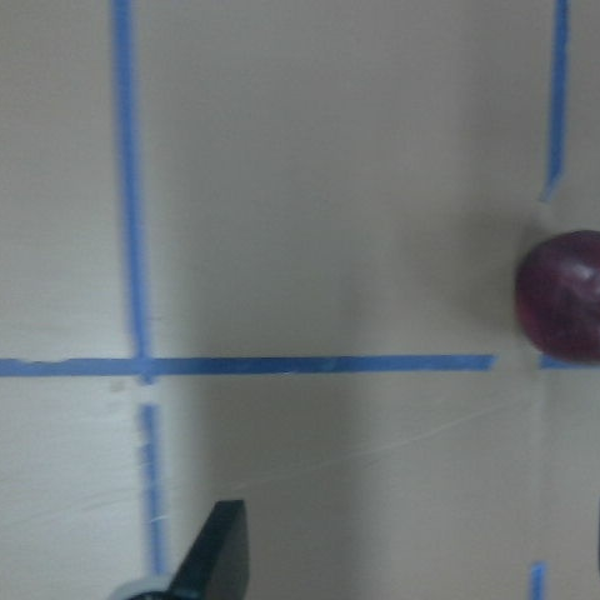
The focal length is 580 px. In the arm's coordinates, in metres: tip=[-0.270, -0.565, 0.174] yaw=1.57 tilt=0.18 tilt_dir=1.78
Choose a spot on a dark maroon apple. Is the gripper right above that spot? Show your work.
Dark maroon apple: at (594, 299)
Spot straight below the gripper: (344, 375)
Gap right in the image ≈ 0.118 m
Gap up in the image ≈ 0.046 m
Image right, in the arm's axes = (cos(yaw), sin(yaw)) = (cos(1.57), sin(1.57)) = (0.001, 1.000)
Image up, in the arm's axes = (-sin(yaw), cos(yaw)) = (-1.000, 0.001)
Move = gap right * image right + gap up * image up = 0.118 * (0.001, 1.000) + 0.046 * (-1.000, 0.001) = (-0.046, 0.118) m
Target = tip + move = (-0.270, -0.565) + (-0.046, 0.118) = (-0.316, -0.447) m
Length of the move = sqrt((-0.046)^2 + 0.118^2) = 0.127 m
Lined up (within 0.02 m)? 0.127 >= 0.02, so no
